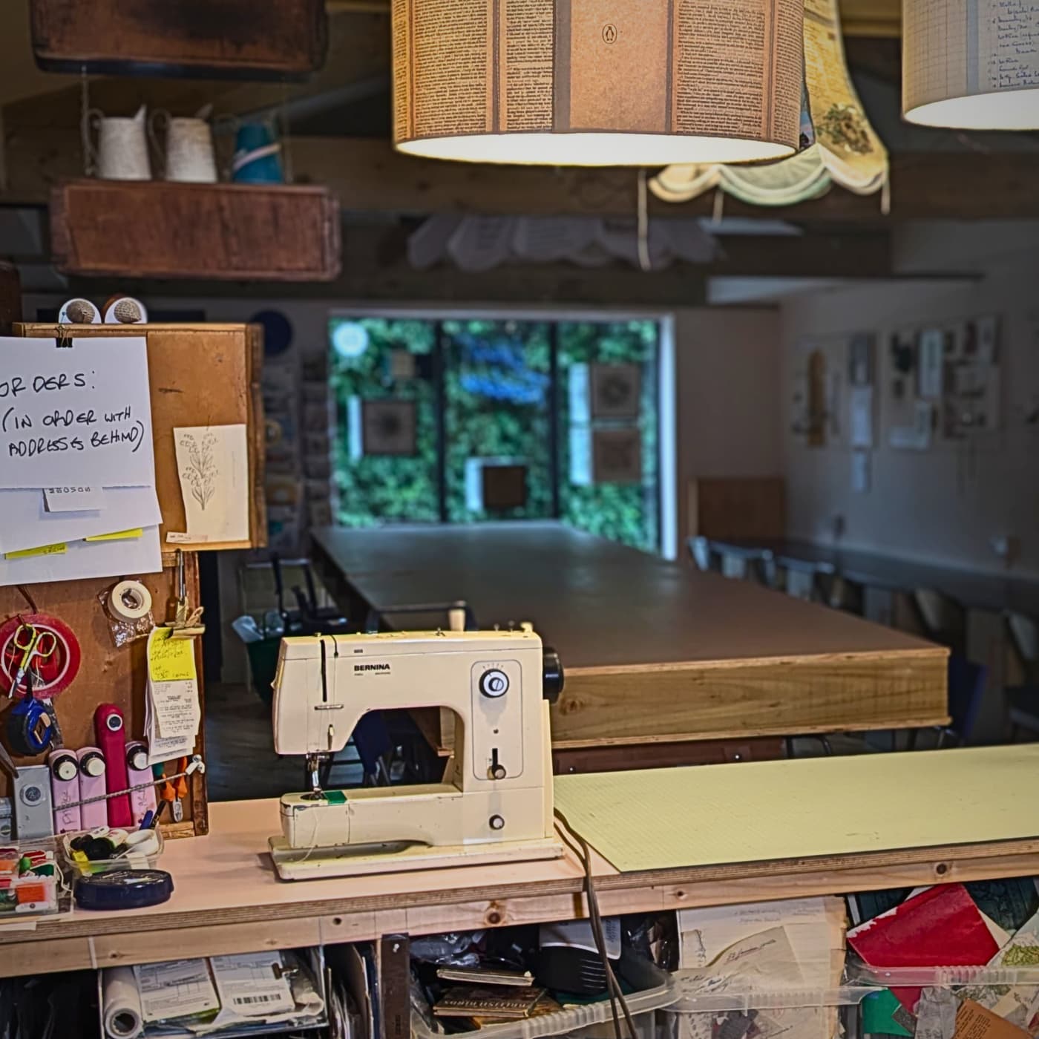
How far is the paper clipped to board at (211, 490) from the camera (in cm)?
204.9
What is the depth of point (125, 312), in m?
2.031
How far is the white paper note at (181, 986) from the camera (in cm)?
178.1
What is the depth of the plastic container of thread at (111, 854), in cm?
191.2
